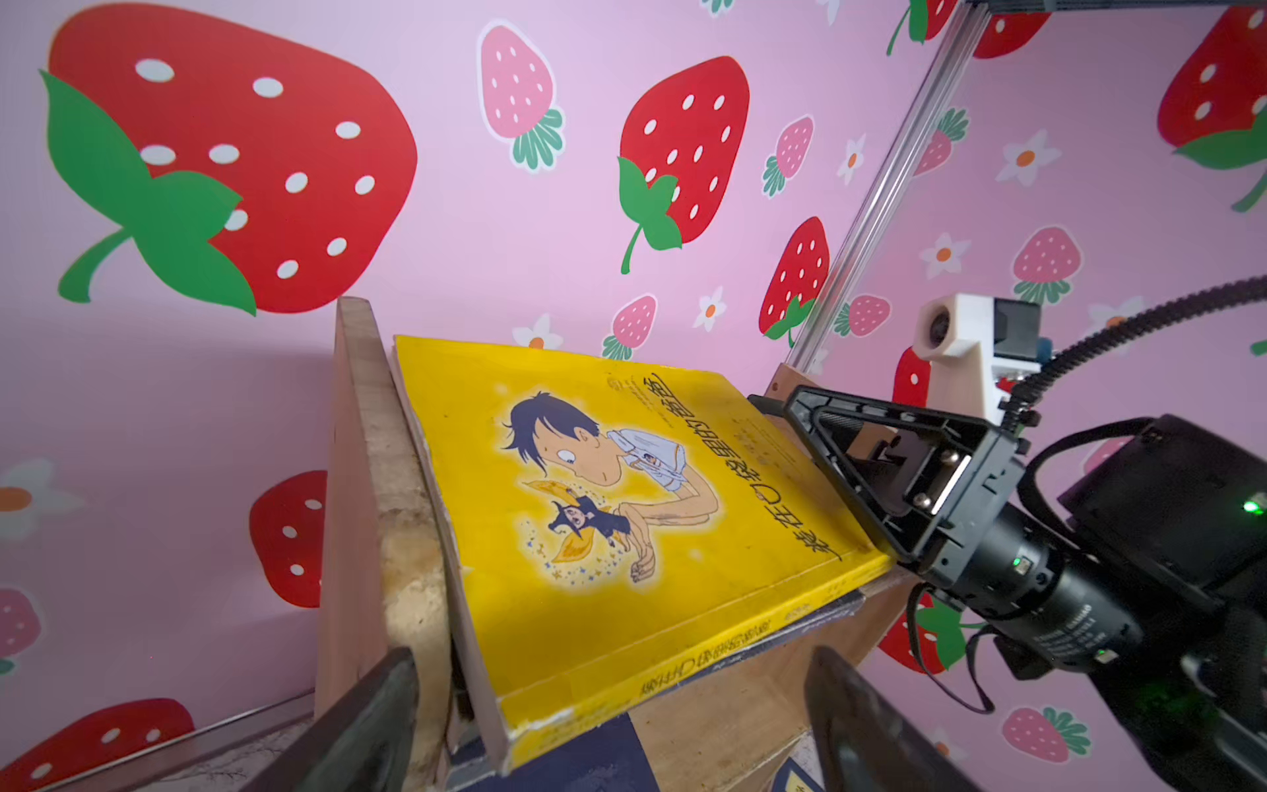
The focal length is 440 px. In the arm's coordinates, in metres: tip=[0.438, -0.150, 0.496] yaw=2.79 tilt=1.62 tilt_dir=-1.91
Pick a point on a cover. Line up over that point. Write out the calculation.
Cover: pixel (649, 534)
Where the gripper would land: (594, 718)
Error right in the picture ≈ 0.016 m
Error up in the picture ≈ 0.060 m
Picture right, in the arm's axes = (cos(yaw), sin(yaw)) = (cos(2.79), sin(2.79)) = (-0.939, 0.344)
Picture up, in the arm's axes = (-sin(yaw), cos(yaw)) = (-0.344, -0.939)
Move = error right × picture right + error up × picture up = 0.016 × (-0.939, 0.344) + 0.060 × (-0.344, -0.939) = (-0.036, -0.051) m
Target = tip + move = (0.438, -0.150) + (-0.036, -0.051) = (0.402, -0.201) m
Distance to move = √((-0.036)² + (-0.051)²) = 0.062 m
Lined up to begin with (within 0.02 m)? 0.062 ≥ 0.02, so no
